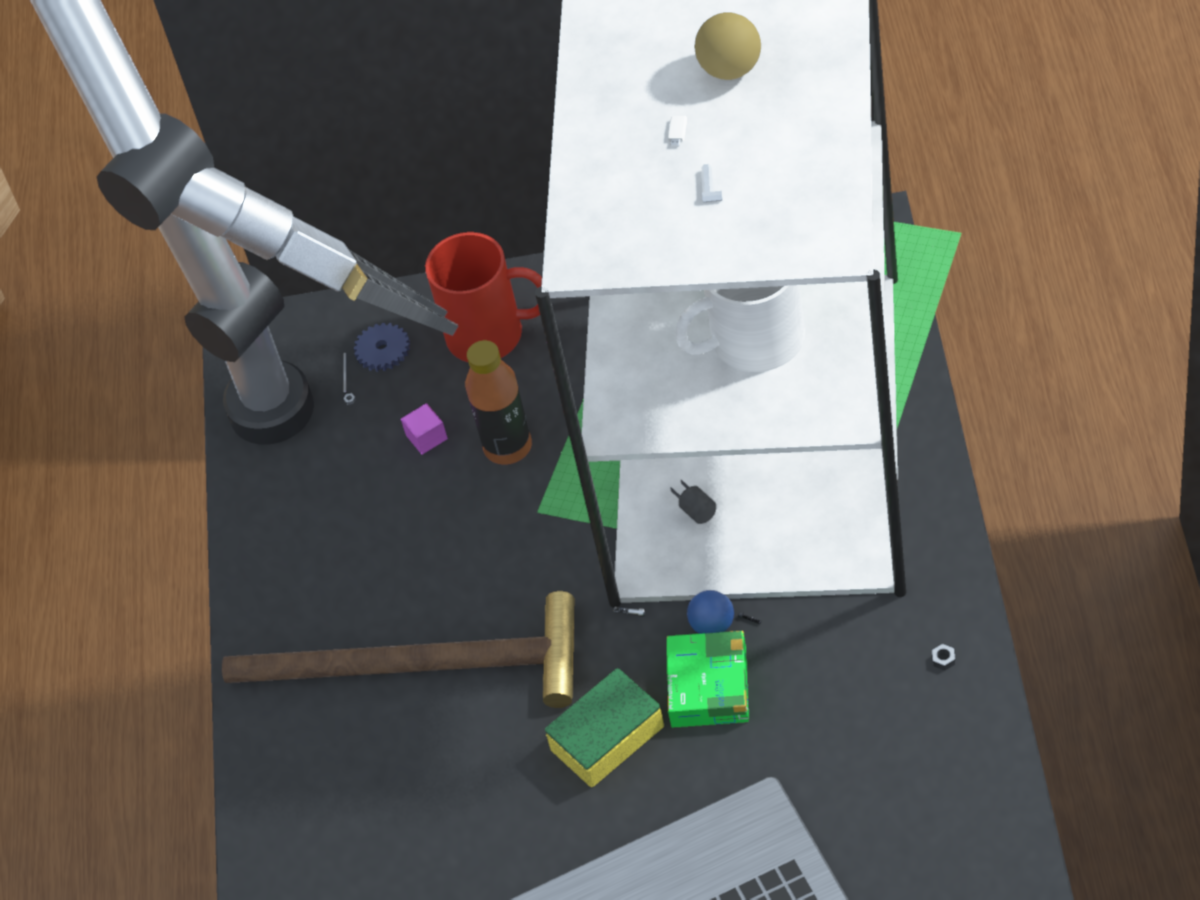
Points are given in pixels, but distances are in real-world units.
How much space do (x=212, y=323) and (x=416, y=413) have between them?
229mm

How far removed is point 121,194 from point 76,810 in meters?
1.290

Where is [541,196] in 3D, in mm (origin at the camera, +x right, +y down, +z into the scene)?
(-69, -299, 3269)

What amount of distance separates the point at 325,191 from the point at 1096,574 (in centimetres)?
103.5

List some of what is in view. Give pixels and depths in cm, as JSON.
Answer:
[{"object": "hammer", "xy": [431, 657], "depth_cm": 255.6}, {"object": "nut", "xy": [943, 651], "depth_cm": 250.8}]

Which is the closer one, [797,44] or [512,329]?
[797,44]

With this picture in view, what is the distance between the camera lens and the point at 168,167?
88.70 inches

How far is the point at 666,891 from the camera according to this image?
2394 mm

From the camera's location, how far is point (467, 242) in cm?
275.1

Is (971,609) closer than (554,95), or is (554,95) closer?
(971,609)

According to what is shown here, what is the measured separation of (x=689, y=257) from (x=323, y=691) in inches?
24.08

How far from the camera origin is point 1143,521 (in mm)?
3396

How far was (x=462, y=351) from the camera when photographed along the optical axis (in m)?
2.777

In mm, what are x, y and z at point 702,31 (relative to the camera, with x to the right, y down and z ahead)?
(85, -349, 2308)

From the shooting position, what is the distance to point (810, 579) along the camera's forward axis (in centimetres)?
256.9

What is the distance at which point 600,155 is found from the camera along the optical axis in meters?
2.307

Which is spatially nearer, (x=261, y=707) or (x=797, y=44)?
(x=797, y=44)

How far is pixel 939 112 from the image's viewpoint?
12.598 ft
